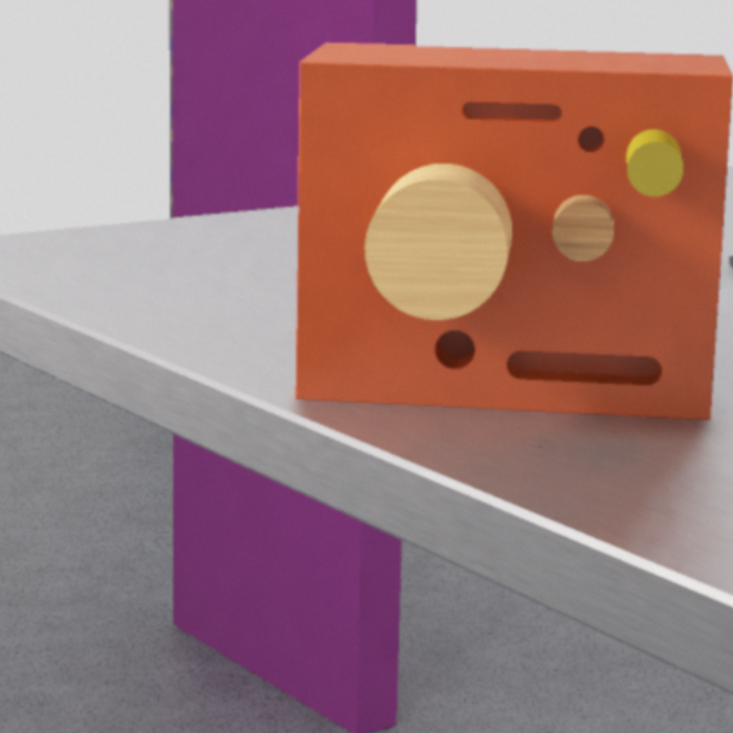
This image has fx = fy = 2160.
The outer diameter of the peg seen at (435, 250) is 0.05 m.
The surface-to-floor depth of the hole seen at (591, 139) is 0.01 m.
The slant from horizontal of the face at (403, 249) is 90 degrees.
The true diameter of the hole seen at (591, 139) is 0.01 m.
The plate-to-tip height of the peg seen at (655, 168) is 0.03 m.
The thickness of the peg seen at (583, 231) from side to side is 0.02 m.
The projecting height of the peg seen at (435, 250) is 0.04 m.
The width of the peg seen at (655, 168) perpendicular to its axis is 0.02 m.
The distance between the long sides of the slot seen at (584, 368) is 0.01 m.
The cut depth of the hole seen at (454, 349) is 0.02 m.
